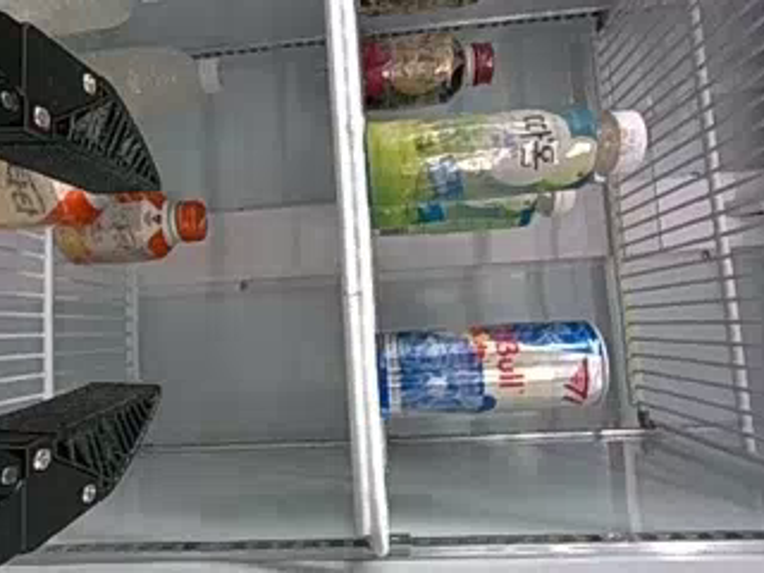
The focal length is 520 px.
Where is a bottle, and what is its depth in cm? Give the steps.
Pixel: (421, 65)
Edge pixels: (425, 33), (431, 102)
Apparent size = sqrt((431 - 425)**2 + (102 - 33)**2) = 69 px
Actual size ~ 6.2 cm
Depth = focal length * actual size / apparent size = 520 * 6.2 / 69 = 46.7 cm
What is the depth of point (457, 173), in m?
0.323
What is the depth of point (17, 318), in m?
0.434
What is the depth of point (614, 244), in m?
0.571
